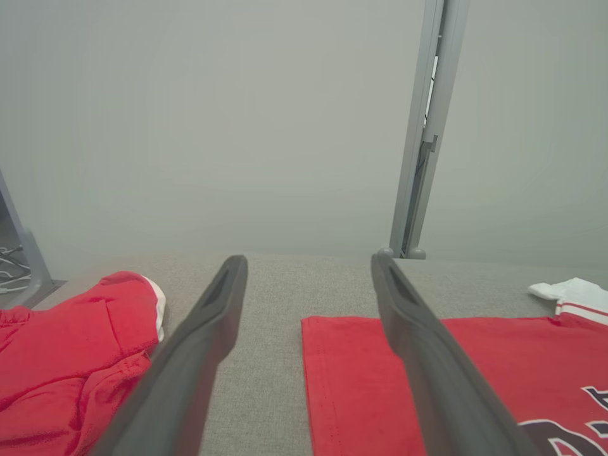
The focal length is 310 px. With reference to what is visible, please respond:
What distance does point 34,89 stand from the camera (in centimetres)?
65.7

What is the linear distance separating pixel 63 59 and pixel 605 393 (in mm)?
958

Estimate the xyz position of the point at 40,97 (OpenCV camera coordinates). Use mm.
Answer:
(-568, -281, 664)

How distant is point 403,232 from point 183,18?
0.633 m

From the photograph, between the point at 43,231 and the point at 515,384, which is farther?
the point at 43,231

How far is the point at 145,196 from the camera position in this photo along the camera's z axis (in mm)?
747

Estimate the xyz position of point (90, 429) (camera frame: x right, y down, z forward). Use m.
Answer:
(-0.132, 0.125, 0.194)

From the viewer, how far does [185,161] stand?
701mm

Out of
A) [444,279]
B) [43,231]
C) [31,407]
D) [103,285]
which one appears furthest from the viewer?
[43,231]

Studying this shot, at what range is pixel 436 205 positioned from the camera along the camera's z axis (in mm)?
702

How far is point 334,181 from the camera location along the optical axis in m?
0.690

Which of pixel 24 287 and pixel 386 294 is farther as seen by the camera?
pixel 24 287

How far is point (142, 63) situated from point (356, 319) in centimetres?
63.9

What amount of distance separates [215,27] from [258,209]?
14.76 inches

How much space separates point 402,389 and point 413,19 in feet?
1.963

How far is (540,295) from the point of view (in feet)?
1.162

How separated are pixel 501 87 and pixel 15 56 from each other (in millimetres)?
990

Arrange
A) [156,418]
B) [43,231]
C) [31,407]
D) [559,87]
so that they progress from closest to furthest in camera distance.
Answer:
[156,418], [31,407], [559,87], [43,231]

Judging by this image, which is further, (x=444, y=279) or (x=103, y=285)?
(x=444, y=279)

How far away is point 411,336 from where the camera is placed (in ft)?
0.246

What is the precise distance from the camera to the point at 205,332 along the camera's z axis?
74mm

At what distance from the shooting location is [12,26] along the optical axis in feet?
1.977

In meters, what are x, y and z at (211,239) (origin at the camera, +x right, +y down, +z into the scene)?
(-0.227, 0.029, 0.783)
